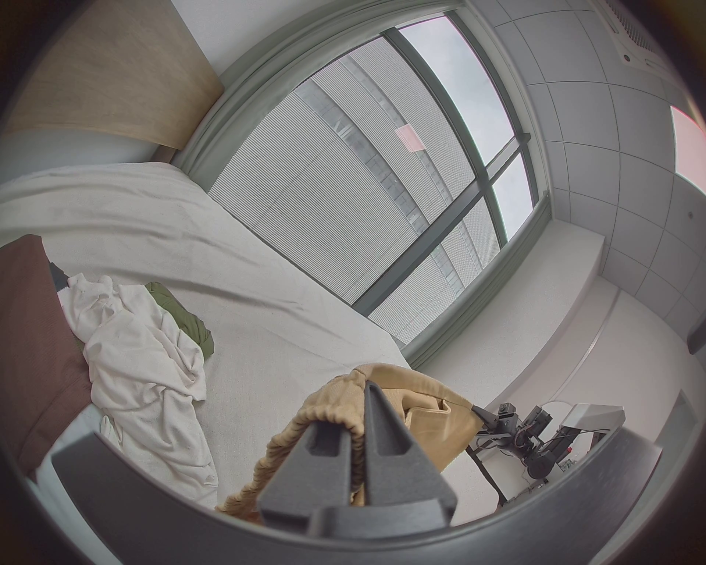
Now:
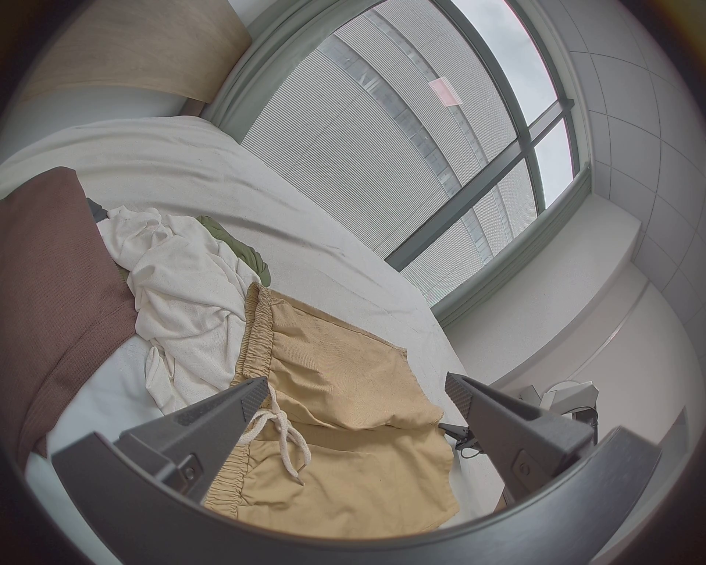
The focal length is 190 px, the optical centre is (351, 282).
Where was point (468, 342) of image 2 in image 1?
[444, 378]
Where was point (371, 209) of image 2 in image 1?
[336, 257]
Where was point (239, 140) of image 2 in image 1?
[207, 189]
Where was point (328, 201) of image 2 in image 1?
[292, 250]
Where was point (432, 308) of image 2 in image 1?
[404, 350]
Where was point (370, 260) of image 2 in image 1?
[333, 310]
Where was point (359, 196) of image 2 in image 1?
[323, 245]
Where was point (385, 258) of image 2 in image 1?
[353, 303]
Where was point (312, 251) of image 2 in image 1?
[265, 309]
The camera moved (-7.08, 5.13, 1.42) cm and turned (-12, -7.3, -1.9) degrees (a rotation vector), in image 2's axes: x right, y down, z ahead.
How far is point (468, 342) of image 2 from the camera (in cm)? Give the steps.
Match in image 1: (444, 378)
Lens distortion: too large to triangulate
Depth ≈ 170.0 cm
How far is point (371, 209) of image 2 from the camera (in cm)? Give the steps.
Match in image 1: (336, 257)
Lens distortion: small
With the camera's turn undone = (336, 257) rotated by (12, 7.3, 1.9) degrees = (362, 215)
Parallax in x = 362 - 371 = -9 px, too small to triangulate
Depth ≈ 124.0 cm
